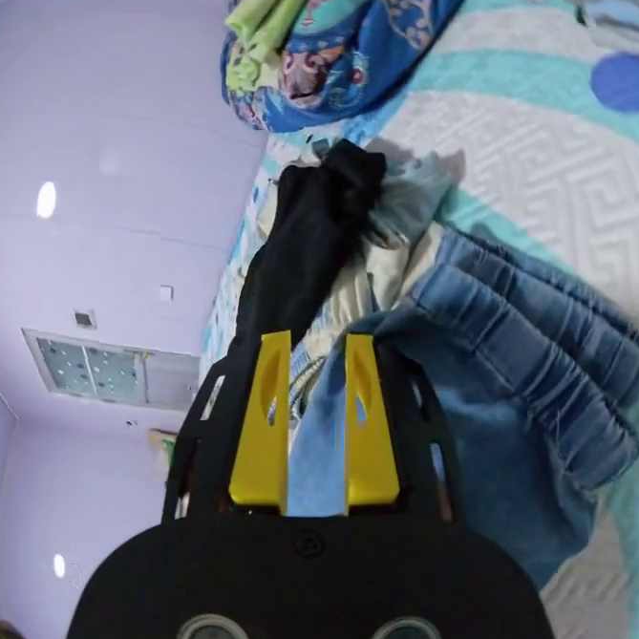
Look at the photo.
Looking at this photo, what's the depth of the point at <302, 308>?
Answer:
20.1 centimetres
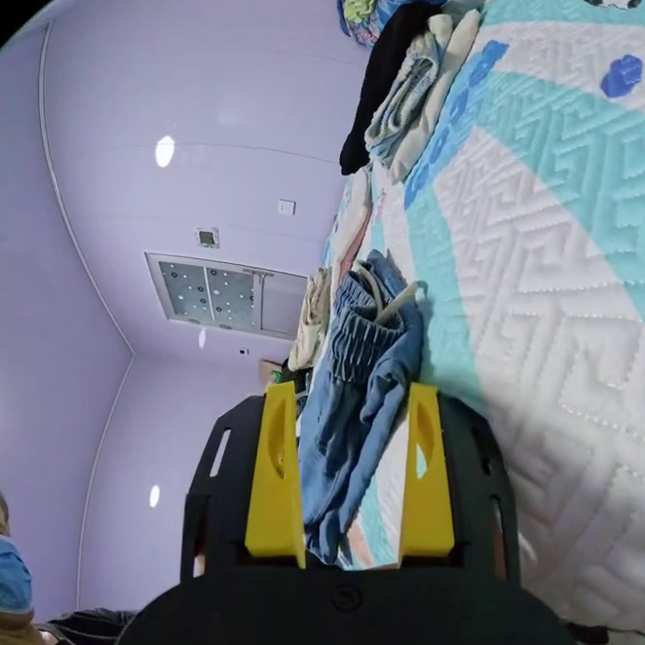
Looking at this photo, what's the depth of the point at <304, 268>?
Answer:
183.9 centimetres
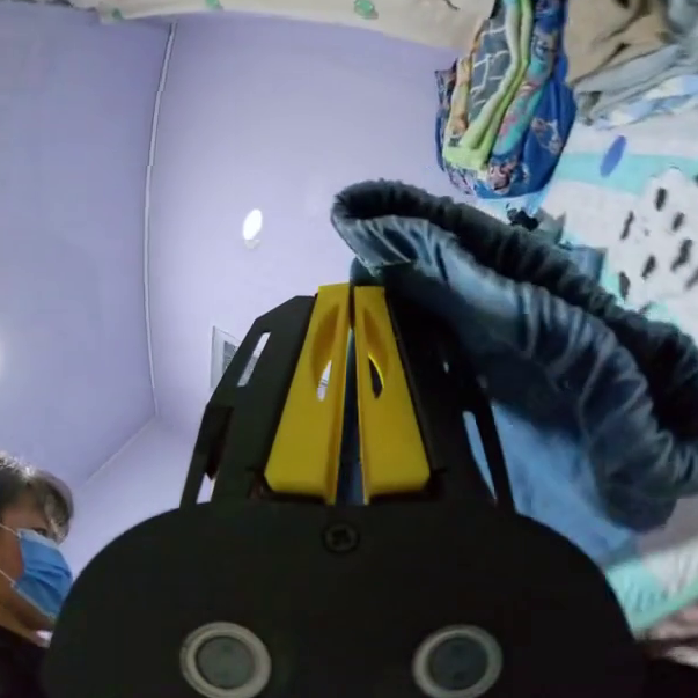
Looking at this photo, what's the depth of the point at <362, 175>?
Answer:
141.9 centimetres
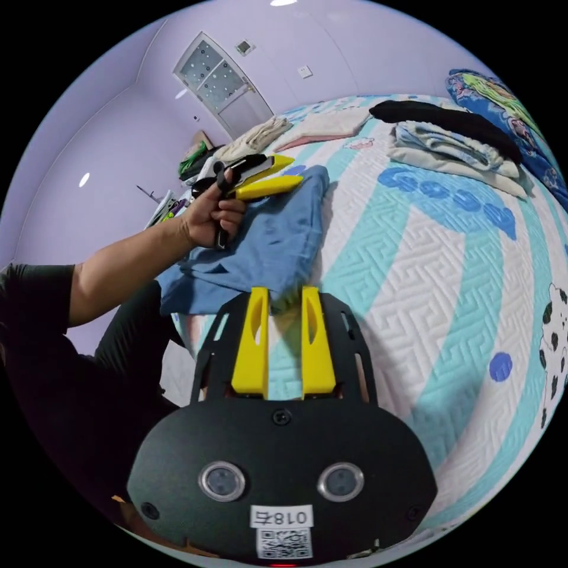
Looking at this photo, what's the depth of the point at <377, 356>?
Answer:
10.9 centimetres
